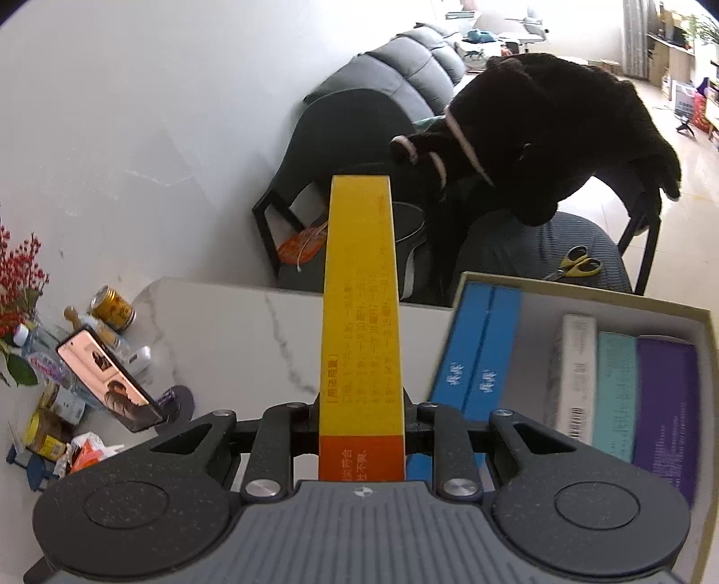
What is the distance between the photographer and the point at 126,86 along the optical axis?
481mm

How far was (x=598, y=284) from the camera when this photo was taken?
0.66 m

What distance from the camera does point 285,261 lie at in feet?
3.39

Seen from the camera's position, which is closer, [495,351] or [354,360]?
[354,360]

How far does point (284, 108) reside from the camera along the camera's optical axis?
968mm

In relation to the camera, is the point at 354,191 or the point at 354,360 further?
the point at 354,191

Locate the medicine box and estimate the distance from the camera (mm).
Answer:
(360,324), 98 mm

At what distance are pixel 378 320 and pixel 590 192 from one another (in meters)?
1.88

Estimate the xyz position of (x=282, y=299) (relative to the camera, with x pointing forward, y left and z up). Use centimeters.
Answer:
(49.0, 11.9, 1.6)

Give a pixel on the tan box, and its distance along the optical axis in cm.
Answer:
[592, 291], 22.9 cm

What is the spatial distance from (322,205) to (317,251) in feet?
0.97

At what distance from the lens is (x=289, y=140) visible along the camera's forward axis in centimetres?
102.8

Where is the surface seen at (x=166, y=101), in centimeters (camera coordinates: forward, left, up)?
(59.0, 47.6, 50.6)

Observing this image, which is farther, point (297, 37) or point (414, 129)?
point (297, 37)

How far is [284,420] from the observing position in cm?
8.7

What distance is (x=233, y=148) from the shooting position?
0.83 meters

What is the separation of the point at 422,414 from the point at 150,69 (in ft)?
2.95

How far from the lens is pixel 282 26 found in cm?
84.8
